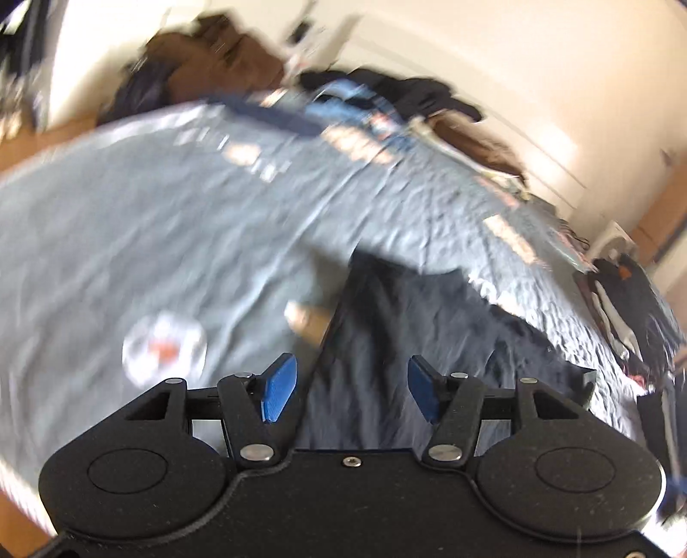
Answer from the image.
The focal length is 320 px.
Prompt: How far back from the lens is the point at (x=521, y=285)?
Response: approximately 65.8 cm

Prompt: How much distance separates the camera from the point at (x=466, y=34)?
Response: approximately 133.8 cm

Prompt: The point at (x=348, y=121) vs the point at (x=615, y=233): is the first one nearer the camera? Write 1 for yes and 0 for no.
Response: 1

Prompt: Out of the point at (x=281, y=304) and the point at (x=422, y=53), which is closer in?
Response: the point at (x=281, y=304)

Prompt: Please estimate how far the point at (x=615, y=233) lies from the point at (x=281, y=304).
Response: approximately 205.5 cm

